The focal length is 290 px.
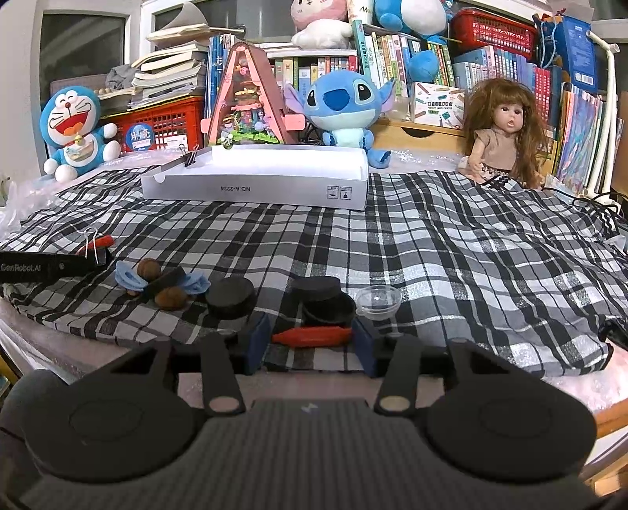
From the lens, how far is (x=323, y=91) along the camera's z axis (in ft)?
1.55

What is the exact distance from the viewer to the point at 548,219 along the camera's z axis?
1.046ft

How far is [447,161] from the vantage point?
56.4 centimetres

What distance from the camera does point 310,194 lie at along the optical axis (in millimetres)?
322

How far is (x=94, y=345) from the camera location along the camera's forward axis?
5.56 inches

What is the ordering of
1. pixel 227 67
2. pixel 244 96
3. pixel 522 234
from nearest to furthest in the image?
pixel 522 234
pixel 227 67
pixel 244 96

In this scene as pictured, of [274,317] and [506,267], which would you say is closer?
[274,317]

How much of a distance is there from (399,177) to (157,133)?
1.942 ft

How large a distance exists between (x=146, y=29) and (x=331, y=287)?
1.10m

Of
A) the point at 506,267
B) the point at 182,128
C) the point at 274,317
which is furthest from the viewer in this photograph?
the point at 182,128

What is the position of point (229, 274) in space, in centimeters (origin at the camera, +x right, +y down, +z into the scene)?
(-6.2, 1.9, 21.8)

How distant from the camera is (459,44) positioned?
53.8 centimetres

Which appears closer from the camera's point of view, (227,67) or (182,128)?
(227,67)

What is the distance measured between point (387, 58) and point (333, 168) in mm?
357

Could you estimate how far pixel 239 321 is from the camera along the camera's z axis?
6.84 inches

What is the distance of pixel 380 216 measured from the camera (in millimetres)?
312

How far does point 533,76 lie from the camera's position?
0.47 meters

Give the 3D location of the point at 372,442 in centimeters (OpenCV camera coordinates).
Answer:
(1.1, 3.5, 4.4)

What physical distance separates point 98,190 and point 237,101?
316 mm

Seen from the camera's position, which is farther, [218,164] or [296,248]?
[218,164]

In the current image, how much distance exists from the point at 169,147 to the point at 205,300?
611mm

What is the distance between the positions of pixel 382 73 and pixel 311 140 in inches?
9.94

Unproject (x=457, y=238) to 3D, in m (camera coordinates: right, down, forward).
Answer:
(0.151, -0.011, 0.276)
